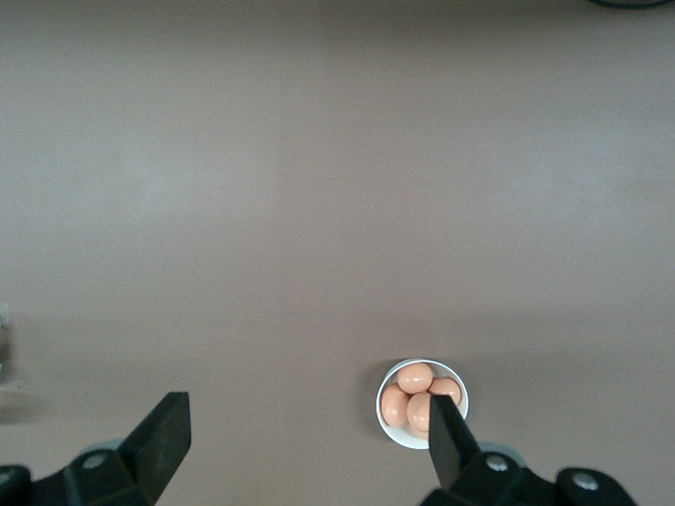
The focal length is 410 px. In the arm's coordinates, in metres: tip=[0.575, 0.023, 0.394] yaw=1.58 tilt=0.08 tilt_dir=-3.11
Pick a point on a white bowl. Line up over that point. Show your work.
White bowl: at (399, 434)
Going straight down, the gripper lands at: (330, 288)
Gap right in the picture ≈ 0.087 m
Gap up in the picture ≈ -0.189 m
Picture right, in the arm's axes = (cos(yaw), sin(yaw)) = (cos(1.58), sin(1.58)) = (-0.009, 1.000)
Picture up, in the arm's axes = (-sin(yaw), cos(yaw)) = (-1.000, -0.009)
Move = gap right × picture right + gap up × picture up = 0.087 × (-0.009, 1.000) + (-0.189) × (-1.000, -0.009) = (0.188, 0.089) m
Target = tip + move = (0.575, 0.023) + (0.188, 0.089) = (0.763, 0.112) m
Length of the move = √(0.188² + 0.089²) = 0.208 m
Already lined up (within 0.02 m)? 0.208 ≥ 0.02, so no
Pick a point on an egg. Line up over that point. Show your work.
Egg: at (416, 376)
Going straight down, the gripper lands at: (330, 288)
Gap right in the picture ≈ 0.109 m
Gap up in the picture ≈ -0.110 m
Picture right, in the arm's axes = (cos(yaw), sin(yaw)) = (cos(1.58), sin(1.58)) = (-0.009, 1.000)
Picture up, in the arm's axes = (-sin(yaw), cos(yaw)) = (-1.000, -0.009)
Move = gap right × picture right + gap up × picture up = 0.109 × (-0.009, 1.000) + (-0.110) × (-1.000, -0.009) = (0.109, 0.110) m
Target = tip + move = (0.575, 0.023) + (0.109, 0.110) = (0.684, 0.133) m
Length of the move = √(0.109² + 0.110²) = 0.155 m
Already lined up (within 0.02 m)? 0.155 ≥ 0.02, so no
